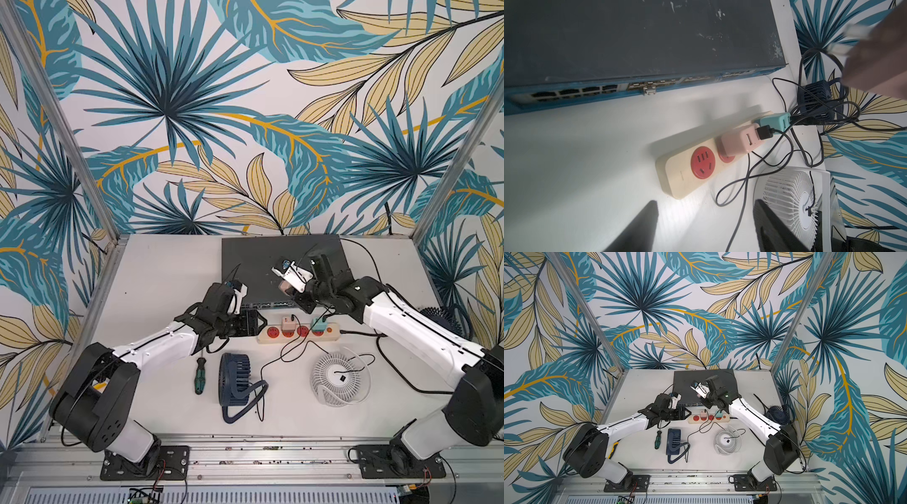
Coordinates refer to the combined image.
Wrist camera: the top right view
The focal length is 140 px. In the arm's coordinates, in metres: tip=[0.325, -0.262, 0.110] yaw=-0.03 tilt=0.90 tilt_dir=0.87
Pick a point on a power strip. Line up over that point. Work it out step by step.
Power strip: pixel (676, 174)
Where the gripper would land: (662, 186)
Offset right in the picture: about 0.011 m
Offset up in the picture: about 0.011 m
Picture right, in the arm's axes = (cos(yaw), sin(yaw)) = (cos(-0.03), sin(-0.03)) = (1.000, -0.030)
Picture up, in the arm's axes = (-sin(yaw), cos(yaw)) = (0.030, 1.000)
Move = offset right * picture right + offset up * picture up = 0.011 * (1.000, -0.030) + 0.011 * (0.030, 1.000) = (0.011, 0.011) m
Target = tip + move = (0.325, -0.262) + (0.011, 0.011) = (0.336, -0.251) m
Length of the move = sqrt(0.011^2 + 0.011^2) = 0.016 m
Already lined up (within 0.02 m)? 0.016 < 0.02, so yes
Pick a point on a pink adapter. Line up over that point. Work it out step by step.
Pink adapter: pixel (739, 140)
Where the gripper would land: (662, 186)
Offset right in the picture: about 0.064 m
Offset up in the picture: about 0.046 m
Picture right, in the arm's axes = (cos(yaw), sin(yaw)) = (cos(-0.03), sin(-0.03)) = (1.000, -0.030)
Picture up, in the arm's axes = (-sin(yaw), cos(yaw)) = (0.030, 1.000)
Move = offset right * picture right + offset up * picture up = 0.064 * (1.000, -0.030) + 0.046 * (0.030, 1.000) = (0.065, 0.044) m
Target = tip + move = (0.325, -0.262) + (0.065, 0.044) = (0.390, -0.218) m
Length of the move = sqrt(0.065^2 + 0.044^2) = 0.078 m
Already lined up (within 0.02 m)? 0.078 >= 0.02, so no
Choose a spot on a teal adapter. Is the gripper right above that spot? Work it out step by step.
Teal adapter: pixel (774, 121)
Where the gripper would land: (662, 186)
Offset right in the picture: about 0.146 m
Offset up in the picture: about 0.076 m
Picture right, in the arm's axes = (cos(yaw), sin(yaw)) = (cos(-0.03), sin(-0.03)) = (1.000, -0.030)
Picture up, in the arm's axes = (-sin(yaw), cos(yaw)) = (0.030, 1.000)
Move = offset right * picture right + offset up * picture up = 0.146 * (1.000, -0.030) + 0.076 * (0.030, 1.000) = (0.148, 0.072) m
Target = tip + move = (0.325, -0.262) + (0.148, 0.072) = (0.473, -0.190) m
Length of the move = sqrt(0.148^2 + 0.072^2) = 0.165 m
Lined up (within 0.02 m)? 0.165 >= 0.02, so no
